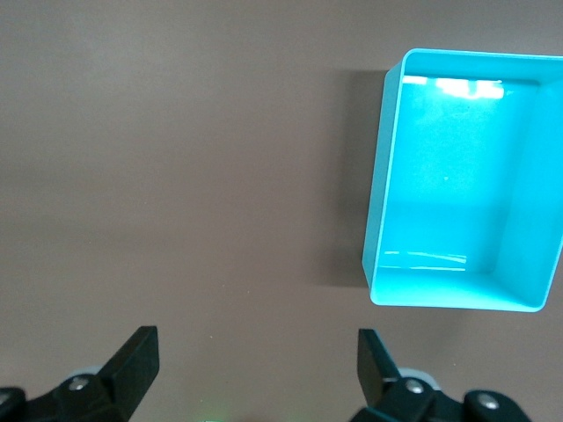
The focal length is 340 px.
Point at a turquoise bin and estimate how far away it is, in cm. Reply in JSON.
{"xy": [464, 232], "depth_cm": 52.9}
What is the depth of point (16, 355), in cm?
60.1
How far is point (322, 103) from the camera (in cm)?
48.4
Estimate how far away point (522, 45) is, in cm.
46.1
